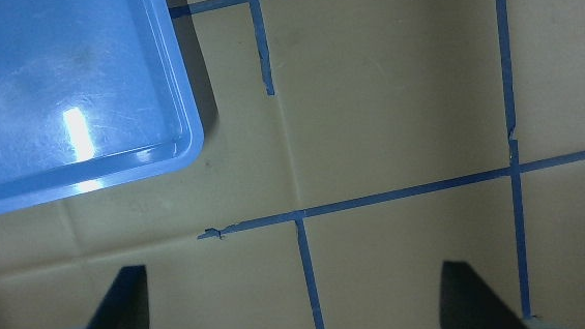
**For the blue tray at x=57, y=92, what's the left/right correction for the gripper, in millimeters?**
left: 213

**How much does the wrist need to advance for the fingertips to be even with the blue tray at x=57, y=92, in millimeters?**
330

